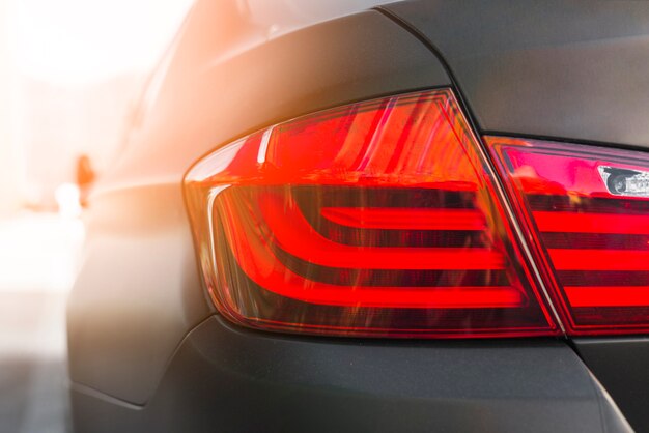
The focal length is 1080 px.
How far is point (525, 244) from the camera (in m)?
0.998
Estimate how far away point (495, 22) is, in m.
1.028
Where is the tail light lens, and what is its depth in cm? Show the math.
Pixel: (363, 227)
Edges: (186, 196), (521, 255)
Apparent size = √((521 − 186)² + (255 − 196)²) = 340 px
Actual size ≈ 32.0 cm
Depth = focal length × actual size / apparent size = 1080 × 32.0 / 340 = 101.6 cm
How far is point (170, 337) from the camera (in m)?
1.126
